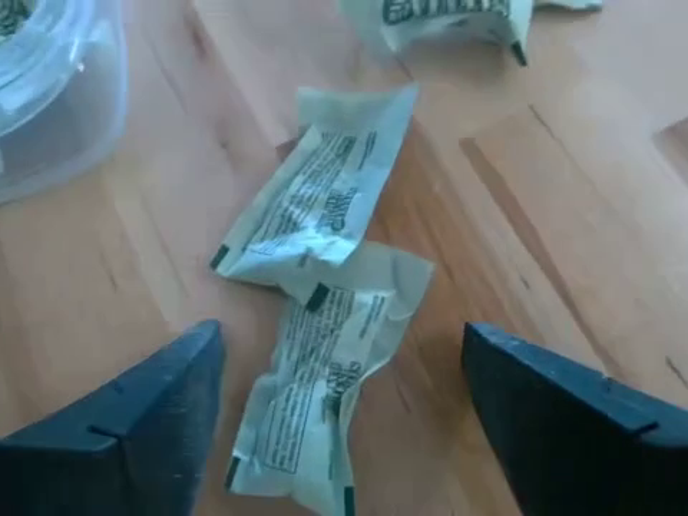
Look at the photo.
the packet at x=295, y=234 lateral side vs the fingertips: left
the packet at x=295, y=234 distance from viewpoint (m): 0.11
Camera frame vertical offset sign from the gripper axis for the packet at x=295, y=234: up
